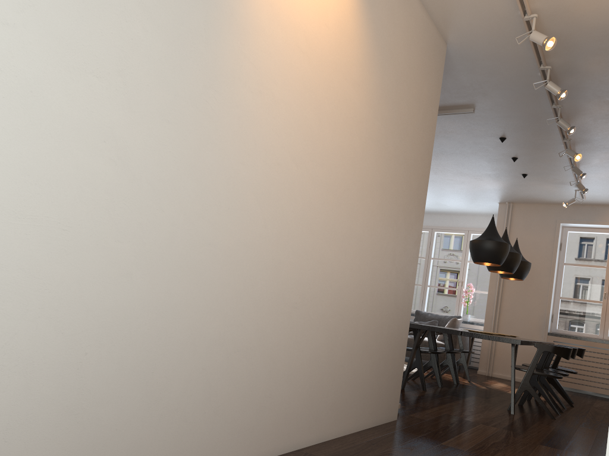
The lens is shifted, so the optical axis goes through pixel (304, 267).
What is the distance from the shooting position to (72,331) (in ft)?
4.97

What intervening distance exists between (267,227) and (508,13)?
241 centimetres

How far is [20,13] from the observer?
1.31 meters

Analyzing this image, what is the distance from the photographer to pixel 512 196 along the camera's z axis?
26.4ft

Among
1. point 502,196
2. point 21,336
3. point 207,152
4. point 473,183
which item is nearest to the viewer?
point 21,336

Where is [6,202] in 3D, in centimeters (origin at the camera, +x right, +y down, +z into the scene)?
(-75, -16, 132)

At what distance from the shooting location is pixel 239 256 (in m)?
2.12

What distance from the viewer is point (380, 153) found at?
3128mm

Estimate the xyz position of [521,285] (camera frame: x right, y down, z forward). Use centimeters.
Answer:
(339, 29, 821)

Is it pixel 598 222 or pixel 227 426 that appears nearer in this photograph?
pixel 227 426

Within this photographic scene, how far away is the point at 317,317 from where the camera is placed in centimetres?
268

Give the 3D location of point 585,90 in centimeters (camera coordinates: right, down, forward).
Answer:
(231, -146, 432)

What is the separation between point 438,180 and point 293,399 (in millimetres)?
5908

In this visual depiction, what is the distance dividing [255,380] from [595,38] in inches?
128

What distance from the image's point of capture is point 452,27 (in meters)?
3.68

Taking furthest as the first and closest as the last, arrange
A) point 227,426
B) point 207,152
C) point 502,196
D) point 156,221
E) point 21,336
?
point 502,196 → point 227,426 → point 207,152 → point 156,221 → point 21,336

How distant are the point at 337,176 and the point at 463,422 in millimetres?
2355

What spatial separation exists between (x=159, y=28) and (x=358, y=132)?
1416 millimetres

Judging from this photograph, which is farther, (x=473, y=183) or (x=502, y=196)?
(x=502, y=196)

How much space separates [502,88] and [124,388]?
13.5 feet

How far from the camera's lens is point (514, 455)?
125 inches

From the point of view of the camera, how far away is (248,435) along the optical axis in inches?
89.6

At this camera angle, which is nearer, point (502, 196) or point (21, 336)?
point (21, 336)
